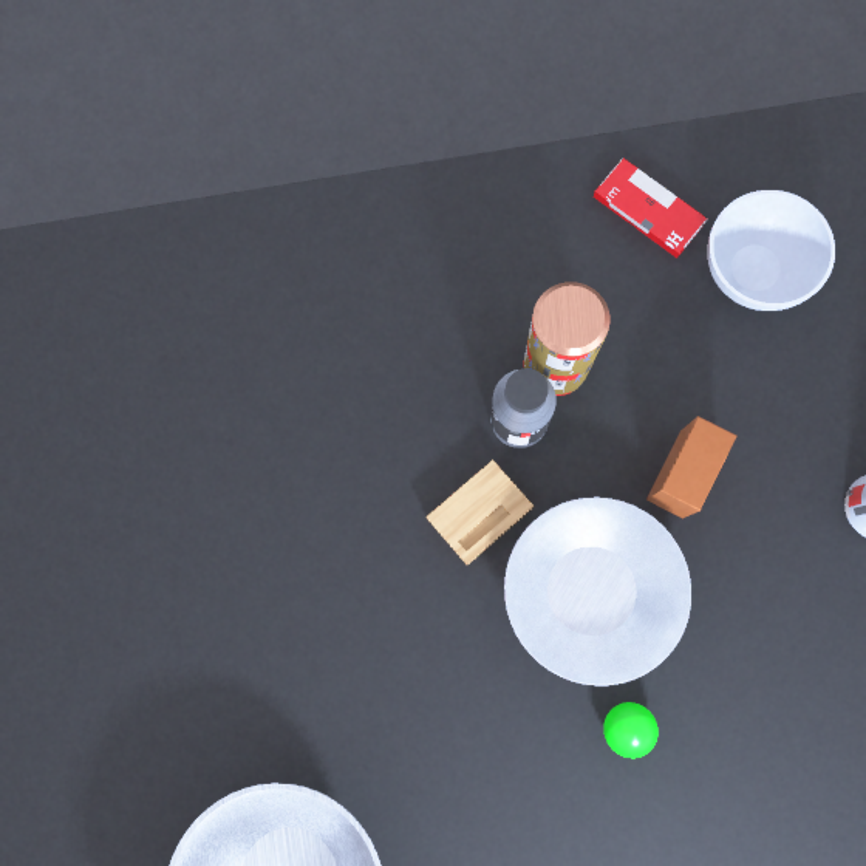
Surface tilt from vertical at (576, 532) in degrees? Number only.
47
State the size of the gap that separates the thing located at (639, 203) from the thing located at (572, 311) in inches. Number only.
4
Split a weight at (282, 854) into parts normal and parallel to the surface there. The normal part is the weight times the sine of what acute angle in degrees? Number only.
90
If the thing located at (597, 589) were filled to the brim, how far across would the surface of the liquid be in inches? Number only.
5
